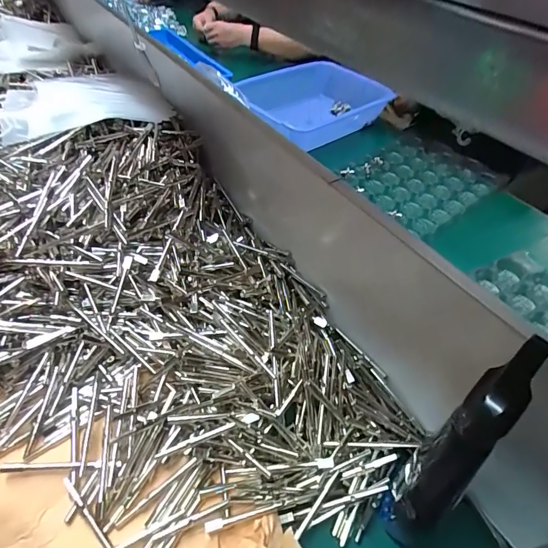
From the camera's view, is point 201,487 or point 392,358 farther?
point 392,358

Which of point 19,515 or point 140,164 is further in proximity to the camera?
point 140,164

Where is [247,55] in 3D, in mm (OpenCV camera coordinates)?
(-92, -765, 1392)

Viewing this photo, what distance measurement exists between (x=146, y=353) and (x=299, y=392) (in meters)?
0.194

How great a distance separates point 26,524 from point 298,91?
1.084 meters

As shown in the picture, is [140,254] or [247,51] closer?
[140,254]

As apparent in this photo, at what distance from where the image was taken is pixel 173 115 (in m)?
0.688

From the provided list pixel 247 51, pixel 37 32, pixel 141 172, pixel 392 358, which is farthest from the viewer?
pixel 247 51

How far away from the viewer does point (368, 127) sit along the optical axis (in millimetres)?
1061

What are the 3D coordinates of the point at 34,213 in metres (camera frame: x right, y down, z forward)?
(-0.328, -0.082, 0.544)

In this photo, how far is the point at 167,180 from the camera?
59.8 centimetres

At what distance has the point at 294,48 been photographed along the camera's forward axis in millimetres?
1289

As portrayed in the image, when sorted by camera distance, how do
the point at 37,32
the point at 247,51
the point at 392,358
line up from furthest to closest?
the point at 247,51
the point at 37,32
the point at 392,358

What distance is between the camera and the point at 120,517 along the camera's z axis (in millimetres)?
391

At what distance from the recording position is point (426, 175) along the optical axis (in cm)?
89.1

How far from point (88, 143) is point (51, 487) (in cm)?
47.2

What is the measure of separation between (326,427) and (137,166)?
45.4 centimetres

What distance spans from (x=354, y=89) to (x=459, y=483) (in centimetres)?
107.8

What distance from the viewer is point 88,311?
501mm

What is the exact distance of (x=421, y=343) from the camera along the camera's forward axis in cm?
49.3

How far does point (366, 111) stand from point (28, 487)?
994 mm

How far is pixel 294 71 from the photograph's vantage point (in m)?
1.057

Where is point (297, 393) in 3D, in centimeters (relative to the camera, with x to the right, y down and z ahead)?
(2.8, 13.8, 45.9)
